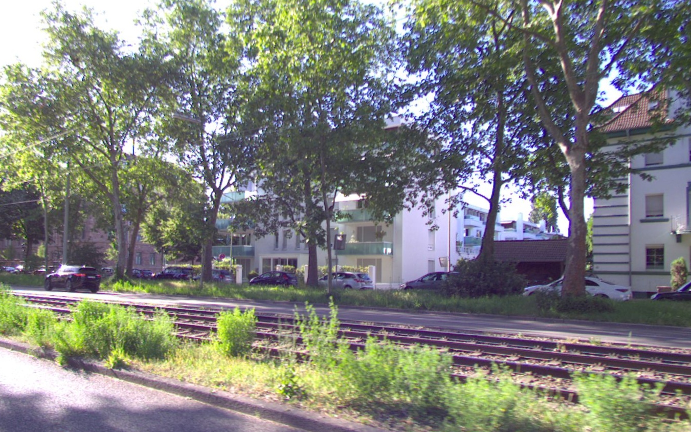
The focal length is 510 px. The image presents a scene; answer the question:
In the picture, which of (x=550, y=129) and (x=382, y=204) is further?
(x=382, y=204)

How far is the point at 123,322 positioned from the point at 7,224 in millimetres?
52585

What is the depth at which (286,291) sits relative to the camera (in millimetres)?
29075

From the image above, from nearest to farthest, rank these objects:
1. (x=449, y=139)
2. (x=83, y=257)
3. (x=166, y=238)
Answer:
(x=449, y=139) < (x=83, y=257) < (x=166, y=238)

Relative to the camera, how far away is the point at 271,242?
53406 millimetres

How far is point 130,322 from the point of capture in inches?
296

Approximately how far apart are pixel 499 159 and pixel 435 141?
4347 mm

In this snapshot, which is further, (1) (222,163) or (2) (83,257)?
(2) (83,257)

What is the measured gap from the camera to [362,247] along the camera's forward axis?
45.0 m

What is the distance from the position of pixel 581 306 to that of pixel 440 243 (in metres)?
34.2

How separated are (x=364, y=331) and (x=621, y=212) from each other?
30.0 metres

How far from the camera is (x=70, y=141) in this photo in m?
29.6

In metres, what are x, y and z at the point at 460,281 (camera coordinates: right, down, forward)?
(5.20, 2.95, 24.00)

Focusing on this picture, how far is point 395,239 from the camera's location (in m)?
45.5

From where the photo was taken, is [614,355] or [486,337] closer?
[614,355]

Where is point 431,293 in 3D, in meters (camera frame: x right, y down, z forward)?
(4.15, 3.69, 25.52)

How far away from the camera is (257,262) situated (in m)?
54.4

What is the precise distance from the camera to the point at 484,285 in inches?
915

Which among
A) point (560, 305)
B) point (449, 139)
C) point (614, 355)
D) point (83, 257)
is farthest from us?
point (83, 257)

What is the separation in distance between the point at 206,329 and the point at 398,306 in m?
10.8

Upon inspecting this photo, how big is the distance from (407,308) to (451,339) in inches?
362

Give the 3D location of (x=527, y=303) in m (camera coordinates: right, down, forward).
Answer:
(6.68, 3.17, 19.72)

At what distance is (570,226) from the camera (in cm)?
1886
